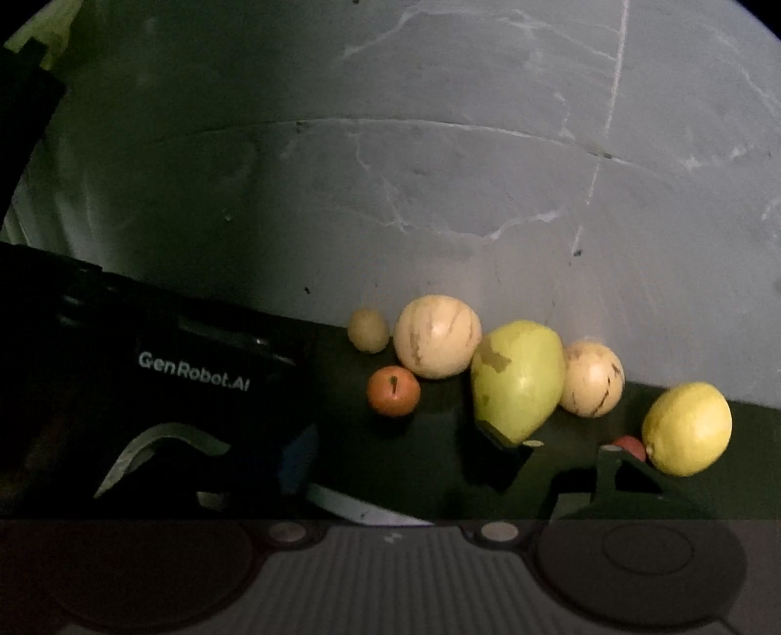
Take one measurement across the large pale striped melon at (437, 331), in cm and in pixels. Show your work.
Physical size ≈ 4.1 cm
Opposite edges: (417, 375), (454, 297)
Size in pixels = √((454 − 417)² + (375 − 297)²) = 86 px
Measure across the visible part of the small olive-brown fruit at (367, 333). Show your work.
Physical size ≈ 2.3 cm
Opposite edges: (362, 351), (376, 310)
Size in pixels = √((376 − 362)² + (351 − 310)²) = 43 px
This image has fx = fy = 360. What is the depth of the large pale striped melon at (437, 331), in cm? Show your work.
Depth = focal length × physical size ÷ size in pixels = 360 × 4.1 ÷ 86 = 17.2 cm
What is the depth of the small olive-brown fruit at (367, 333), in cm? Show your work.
Depth = focal length × physical size ÷ size in pixels = 360 × 2.3 ÷ 43 = 19.3 cm
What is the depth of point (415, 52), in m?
0.11
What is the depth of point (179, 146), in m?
0.16
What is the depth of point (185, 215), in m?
0.20
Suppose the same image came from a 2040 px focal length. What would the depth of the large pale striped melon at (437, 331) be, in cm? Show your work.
Depth = focal length × physical size ÷ size in pixels = 2040 × 4.1 ÷ 86 = 97.3 cm
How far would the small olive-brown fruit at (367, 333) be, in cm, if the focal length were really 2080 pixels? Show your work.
Depth = focal length × physical size ÷ size in pixels = 2080 × 2.3 ÷ 43 = 111.3 cm
